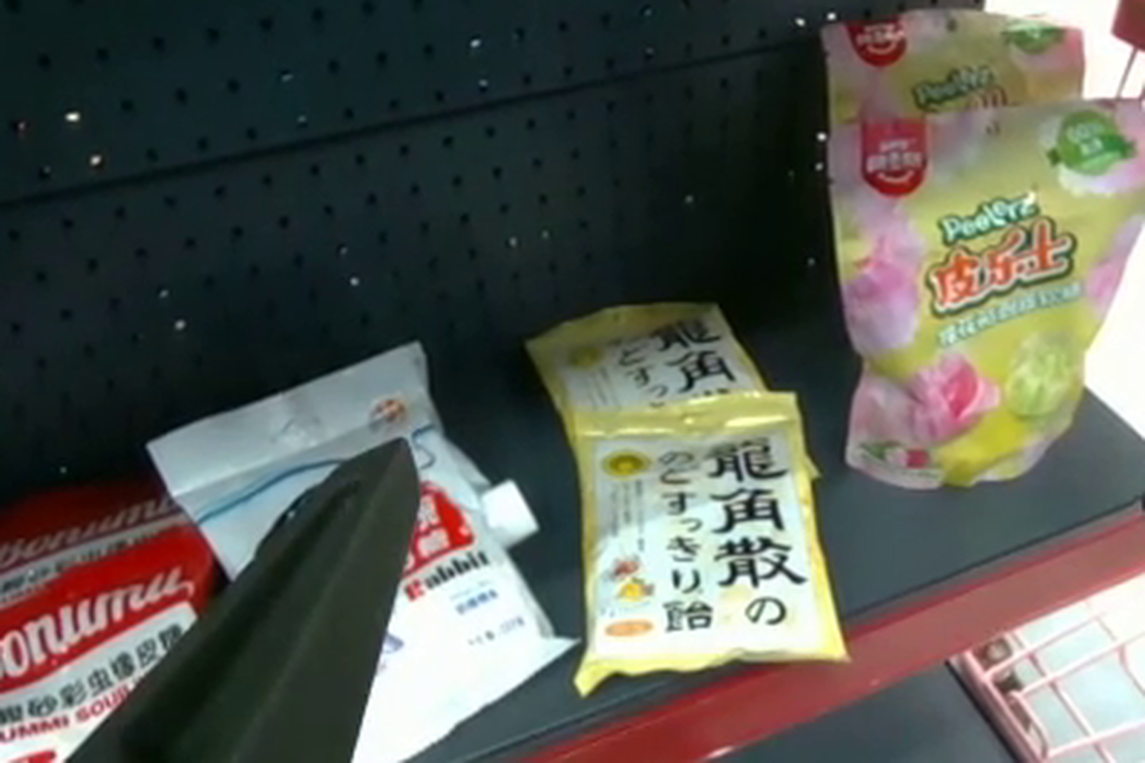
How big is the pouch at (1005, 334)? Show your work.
Actual span ≈ 19.7 cm
Edges: (990, 110), (1015, 472)
Span in pixels = √((1015 - 990)² + (472 - 110)²) = 363 px
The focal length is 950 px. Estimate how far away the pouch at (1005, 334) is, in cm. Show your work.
Distance from the camera = focal length · actual span / span in pixels = 950 · 19.7 / 363 = 51.6 cm
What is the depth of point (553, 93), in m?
0.53
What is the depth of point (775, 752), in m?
0.85
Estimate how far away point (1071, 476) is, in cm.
55.8
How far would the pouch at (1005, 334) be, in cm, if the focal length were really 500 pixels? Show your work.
Distance from the camera = focal length · actual span / span in pixels = 500 · 19.7 / 363 = 27.1 cm
